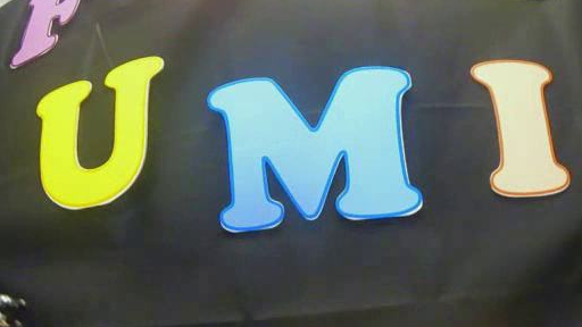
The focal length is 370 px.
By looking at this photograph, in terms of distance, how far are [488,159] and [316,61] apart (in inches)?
12.69

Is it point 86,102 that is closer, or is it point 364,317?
point 364,317

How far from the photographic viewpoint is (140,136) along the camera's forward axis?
596 millimetres

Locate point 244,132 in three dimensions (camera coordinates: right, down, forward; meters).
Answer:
(-0.072, -0.058, 0.570)

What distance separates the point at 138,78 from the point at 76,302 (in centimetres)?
49.0

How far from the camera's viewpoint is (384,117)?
0.54 m

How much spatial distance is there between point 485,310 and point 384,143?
0.36 metres

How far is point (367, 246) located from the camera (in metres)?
0.53

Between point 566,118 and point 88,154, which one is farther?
point 88,154

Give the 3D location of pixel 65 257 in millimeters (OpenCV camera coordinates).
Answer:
(-451, 165, 595)

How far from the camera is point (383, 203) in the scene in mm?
528

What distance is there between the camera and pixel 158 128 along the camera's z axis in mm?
596

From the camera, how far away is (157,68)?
61.2cm

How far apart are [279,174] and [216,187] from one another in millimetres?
103

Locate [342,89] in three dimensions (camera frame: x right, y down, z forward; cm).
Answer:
(7.5, -13.5, 55.8)

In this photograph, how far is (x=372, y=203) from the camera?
0.53 meters

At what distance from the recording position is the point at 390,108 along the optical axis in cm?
54.5

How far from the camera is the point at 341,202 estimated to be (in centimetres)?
53.7

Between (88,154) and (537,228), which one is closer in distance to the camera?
(537,228)

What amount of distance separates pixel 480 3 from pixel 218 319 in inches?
31.28

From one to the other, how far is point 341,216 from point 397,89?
0.24 metres
